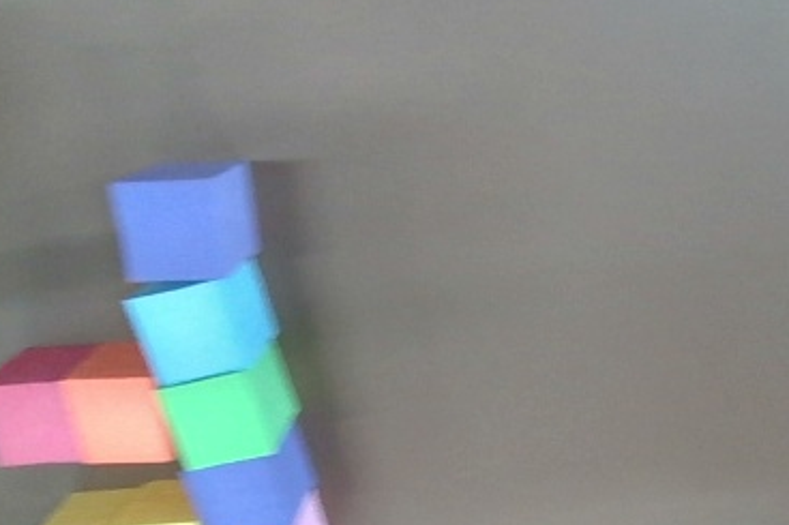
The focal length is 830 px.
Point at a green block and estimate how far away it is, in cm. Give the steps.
Position in the image: (228, 416)
Opposite edges: (174, 435), (294, 390)
Span in pixels = √((294 − 174)² + (435 − 390)²) = 128 px
Real span ≈ 8.4 cm
Distance from the camera = focal length × real span / span in pixels = 830 × 8.4 / 128 = 54.5 cm
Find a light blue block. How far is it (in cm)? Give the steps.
Position in the image: (209, 328)
Opposite edges: (139, 342), (272, 309)
Span in pixels = √((272 − 139)² + (342 − 309)²) = 137 px
Real span ≈ 8.6 cm
Distance from the camera = focal length × real span / span in pixels = 830 × 8.6 / 137 = 52.1 cm
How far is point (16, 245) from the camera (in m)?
0.55
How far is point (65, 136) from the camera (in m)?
0.52
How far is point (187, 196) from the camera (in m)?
0.47
